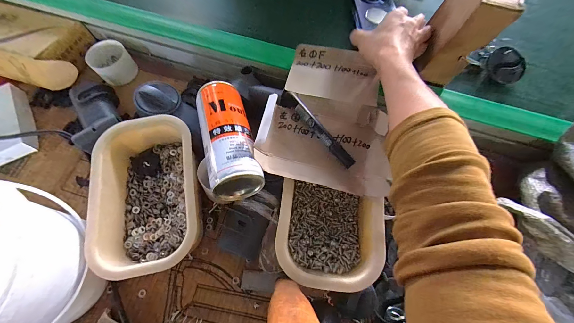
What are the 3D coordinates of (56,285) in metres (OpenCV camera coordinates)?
(-0.242, 0.130, 0.264)

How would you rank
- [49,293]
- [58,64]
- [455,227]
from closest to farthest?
[455,227] < [49,293] < [58,64]

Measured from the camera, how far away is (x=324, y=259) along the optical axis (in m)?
0.331

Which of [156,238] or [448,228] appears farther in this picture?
[156,238]

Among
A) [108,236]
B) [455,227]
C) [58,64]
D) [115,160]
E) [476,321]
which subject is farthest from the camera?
[58,64]

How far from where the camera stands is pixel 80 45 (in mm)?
458

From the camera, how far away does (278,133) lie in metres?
0.342

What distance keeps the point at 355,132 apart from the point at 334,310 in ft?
0.789

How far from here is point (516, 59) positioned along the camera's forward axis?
0.381 metres

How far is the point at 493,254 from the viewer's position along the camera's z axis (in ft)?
0.481

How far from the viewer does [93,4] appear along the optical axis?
0.495 m

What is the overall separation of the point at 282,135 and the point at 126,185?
241mm

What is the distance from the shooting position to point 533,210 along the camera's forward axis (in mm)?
299

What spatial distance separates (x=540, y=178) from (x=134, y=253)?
0.550 meters

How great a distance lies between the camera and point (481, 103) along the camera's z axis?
363 mm

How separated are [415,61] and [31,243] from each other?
514 millimetres

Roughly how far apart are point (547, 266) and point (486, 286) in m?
0.221

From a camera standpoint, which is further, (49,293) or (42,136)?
(42,136)

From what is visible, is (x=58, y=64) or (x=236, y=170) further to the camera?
(x=58, y=64)

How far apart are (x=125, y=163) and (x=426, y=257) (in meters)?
0.396

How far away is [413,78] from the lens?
265 mm

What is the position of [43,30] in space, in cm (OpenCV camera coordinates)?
(-43.5, -23.3, 44.8)

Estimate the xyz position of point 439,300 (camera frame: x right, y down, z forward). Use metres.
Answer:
(0.091, 0.083, 0.150)
